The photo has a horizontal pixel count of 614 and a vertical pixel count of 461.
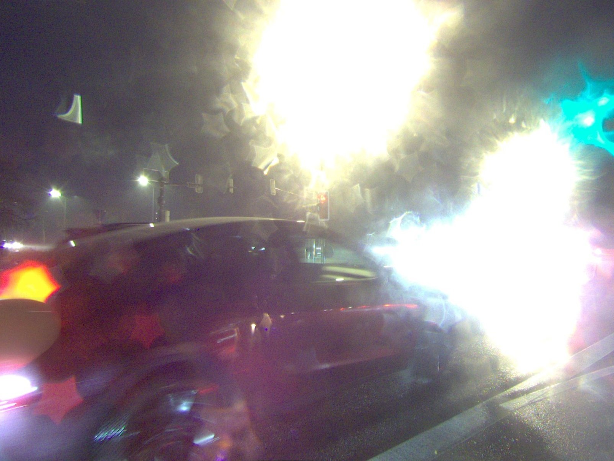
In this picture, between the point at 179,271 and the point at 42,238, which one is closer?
the point at 42,238

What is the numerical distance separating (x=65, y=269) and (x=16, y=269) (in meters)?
0.22

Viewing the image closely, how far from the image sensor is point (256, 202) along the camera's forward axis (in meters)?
53.8

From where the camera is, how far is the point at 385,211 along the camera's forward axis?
49769mm

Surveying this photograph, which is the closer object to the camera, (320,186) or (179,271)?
(179,271)

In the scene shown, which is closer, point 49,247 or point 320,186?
point 49,247

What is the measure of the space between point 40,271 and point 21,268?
0.08 metres

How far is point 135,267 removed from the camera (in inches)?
85.1

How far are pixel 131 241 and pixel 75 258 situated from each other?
0.31 meters

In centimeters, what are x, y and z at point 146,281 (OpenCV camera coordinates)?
(-153, 46, 351)

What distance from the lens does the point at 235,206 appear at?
52918mm

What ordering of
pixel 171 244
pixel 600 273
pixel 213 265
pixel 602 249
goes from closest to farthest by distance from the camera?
pixel 171 244 < pixel 213 265 < pixel 600 273 < pixel 602 249

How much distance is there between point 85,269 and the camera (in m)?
2.06

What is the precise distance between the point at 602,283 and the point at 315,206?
10602 mm

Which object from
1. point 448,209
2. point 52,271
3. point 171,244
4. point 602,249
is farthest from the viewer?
point 602,249

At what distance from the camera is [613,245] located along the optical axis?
75816 millimetres

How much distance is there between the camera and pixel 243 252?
2716mm

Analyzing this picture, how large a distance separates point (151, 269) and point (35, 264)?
0.59m

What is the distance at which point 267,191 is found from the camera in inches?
1313

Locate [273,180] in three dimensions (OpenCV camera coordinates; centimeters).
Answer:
(-306, -424, 3343)

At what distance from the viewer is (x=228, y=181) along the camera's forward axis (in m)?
31.5

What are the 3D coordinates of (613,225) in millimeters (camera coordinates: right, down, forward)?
(29392, -485, 37671)

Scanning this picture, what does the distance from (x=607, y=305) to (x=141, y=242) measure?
9950mm
